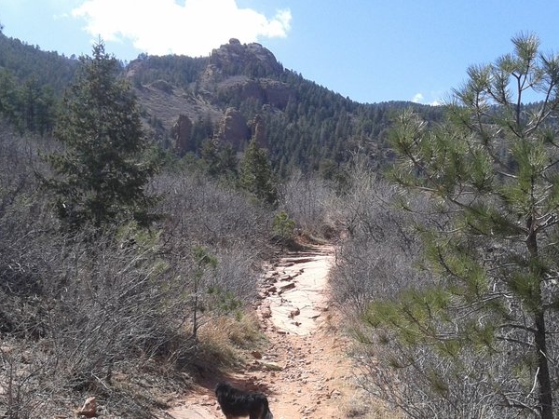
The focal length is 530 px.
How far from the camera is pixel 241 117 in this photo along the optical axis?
2805 inches

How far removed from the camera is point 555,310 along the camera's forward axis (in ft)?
10.7

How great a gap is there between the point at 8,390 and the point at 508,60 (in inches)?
158

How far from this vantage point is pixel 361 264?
9781 millimetres

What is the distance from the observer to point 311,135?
69146mm

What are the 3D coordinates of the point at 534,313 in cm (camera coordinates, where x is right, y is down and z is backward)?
(159, 65, -328)

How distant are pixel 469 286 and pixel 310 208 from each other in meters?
21.7

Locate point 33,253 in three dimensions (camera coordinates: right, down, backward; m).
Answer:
(-2.83, 0.51, -6.08)

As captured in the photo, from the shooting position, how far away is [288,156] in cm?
6127

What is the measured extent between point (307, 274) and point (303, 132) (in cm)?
5559

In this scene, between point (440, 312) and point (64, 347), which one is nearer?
point (440, 312)

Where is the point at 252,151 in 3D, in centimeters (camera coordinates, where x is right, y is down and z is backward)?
(-125, -274, -2480)

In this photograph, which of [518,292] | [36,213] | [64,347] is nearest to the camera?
[518,292]

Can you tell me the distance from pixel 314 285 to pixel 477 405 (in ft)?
32.7

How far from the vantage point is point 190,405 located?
572cm

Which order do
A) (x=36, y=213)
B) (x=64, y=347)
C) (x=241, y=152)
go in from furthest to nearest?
1. (x=241, y=152)
2. (x=36, y=213)
3. (x=64, y=347)

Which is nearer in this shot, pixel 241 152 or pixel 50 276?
pixel 50 276

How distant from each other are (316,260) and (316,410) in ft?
37.4

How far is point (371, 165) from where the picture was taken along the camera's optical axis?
847 inches

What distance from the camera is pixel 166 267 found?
6429 millimetres

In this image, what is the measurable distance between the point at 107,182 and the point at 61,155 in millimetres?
814

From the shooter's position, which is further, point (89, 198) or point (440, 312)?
point (89, 198)

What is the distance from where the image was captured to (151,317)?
6.19 m
